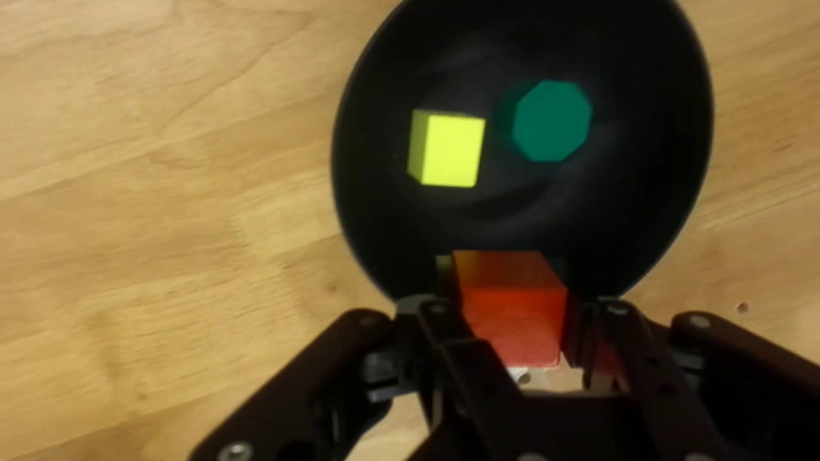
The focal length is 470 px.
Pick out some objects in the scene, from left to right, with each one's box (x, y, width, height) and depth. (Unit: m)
1. black bowl: [332, 0, 381, 298]; 0.245 m
2. yellow cube: [407, 109, 79, 79]; 0.235 m
3. green octagonal block: [500, 81, 93, 81]; 0.223 m

